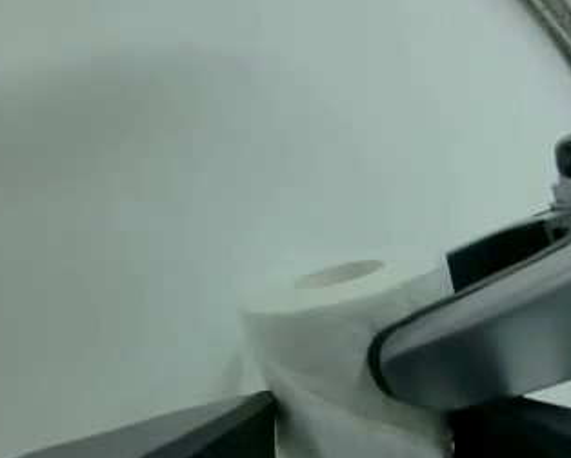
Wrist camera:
Need depth of the surface at (326, 209) from the camera. Use a full sentence. Relative to the camera, the surface at (326, 209) sits at a depth of 18.4 cm.
Locate the roll and estimate the distance from the camera (centimetres). If something is missing from the image, reply n/a. (350, 420), 8.4 cm
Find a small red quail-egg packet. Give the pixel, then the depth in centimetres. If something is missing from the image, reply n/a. n/a
